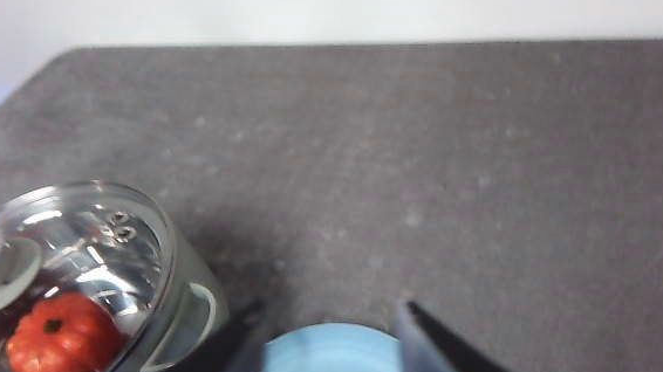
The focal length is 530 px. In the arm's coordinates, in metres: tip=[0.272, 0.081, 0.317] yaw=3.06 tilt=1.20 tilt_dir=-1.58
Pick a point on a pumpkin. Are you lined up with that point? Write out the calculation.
Pumpkin: at (61, 343)
Where the gripper would land if lowered vertically: below the picture
Gap right in the picture ≈ -0.242 m
Gap up in the picture ≈ 0.144 m
Picture right, in the arm's axes = (cos(yaw), sin(yaw)) = (cos(3.06), sin(3.06)) = (-0.997, 0.082)
Picture up, in the arm's axes = (-sin(yaw), cos(yaw)) = (-0.082, -0.997)
Move = gap right · picture right + gap up · picture up = -0.242 · (-0.997, 0.082) + 0.144 · (-0.082, -0.997) = (0.229, -0.163) m
Goal = tip + move = (0.272, 0.081) + (0.229, -0.163) = (0.501, -0.082) m
Distance to move = √(0.229² + (-0.163)²) = 0.281 m
Lined up (within 0.02 m)? 0.281 ≥ 0.02, so no
